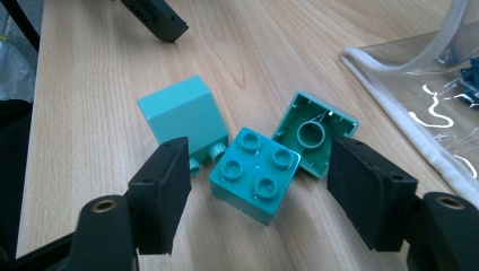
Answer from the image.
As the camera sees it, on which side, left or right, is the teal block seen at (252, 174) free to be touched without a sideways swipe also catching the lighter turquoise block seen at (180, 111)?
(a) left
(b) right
(b) right
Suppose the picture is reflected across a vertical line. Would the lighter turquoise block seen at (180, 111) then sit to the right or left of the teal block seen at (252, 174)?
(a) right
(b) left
(a) right
